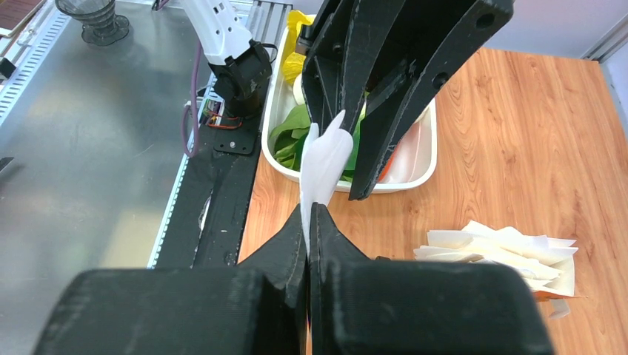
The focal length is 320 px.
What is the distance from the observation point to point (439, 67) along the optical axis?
0.16 m

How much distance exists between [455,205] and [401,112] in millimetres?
434

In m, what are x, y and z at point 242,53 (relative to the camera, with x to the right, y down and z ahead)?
(-0.100, -0.180, 0.466)

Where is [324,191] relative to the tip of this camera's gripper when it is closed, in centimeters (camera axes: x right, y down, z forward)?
(1.3, -1.0, 0.9)

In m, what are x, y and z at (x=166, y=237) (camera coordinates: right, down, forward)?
(-0.225, 0.096, 0.495)

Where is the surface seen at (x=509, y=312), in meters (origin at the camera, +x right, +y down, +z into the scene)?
(0.020, 0.013, 0.031)

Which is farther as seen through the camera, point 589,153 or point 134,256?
point 589,153

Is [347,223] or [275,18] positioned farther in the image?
[275,18]

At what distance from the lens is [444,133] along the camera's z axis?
0.61m

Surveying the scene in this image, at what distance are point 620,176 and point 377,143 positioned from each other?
26.45 inches

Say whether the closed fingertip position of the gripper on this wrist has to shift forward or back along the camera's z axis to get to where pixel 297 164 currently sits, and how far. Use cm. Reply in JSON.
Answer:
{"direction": "forward", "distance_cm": 35.0}

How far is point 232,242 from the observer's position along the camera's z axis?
499mm

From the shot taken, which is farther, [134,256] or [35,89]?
[35,89]

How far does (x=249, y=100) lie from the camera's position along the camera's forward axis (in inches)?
21.62

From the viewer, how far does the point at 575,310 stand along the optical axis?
0.48 metres

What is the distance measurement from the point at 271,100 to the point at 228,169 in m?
0.14

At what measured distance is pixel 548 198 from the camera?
21.99 inches

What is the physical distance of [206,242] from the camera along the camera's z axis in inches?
19.48

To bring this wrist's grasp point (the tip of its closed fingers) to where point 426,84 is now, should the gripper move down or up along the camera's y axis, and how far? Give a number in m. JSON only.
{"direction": "up", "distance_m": 0.065}

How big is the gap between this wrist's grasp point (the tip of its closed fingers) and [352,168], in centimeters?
32.4

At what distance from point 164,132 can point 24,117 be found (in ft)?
0.85

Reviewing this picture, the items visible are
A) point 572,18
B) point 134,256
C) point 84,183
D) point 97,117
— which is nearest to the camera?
point 134,256

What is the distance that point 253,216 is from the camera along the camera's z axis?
20.51 inches

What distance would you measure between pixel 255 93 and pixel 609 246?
64.9 centimetres

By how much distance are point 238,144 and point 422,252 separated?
1.150ft

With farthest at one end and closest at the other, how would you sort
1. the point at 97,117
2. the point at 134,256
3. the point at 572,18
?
the point at 572,18
the point at 97,117
the point at 134,256

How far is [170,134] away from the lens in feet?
1.88
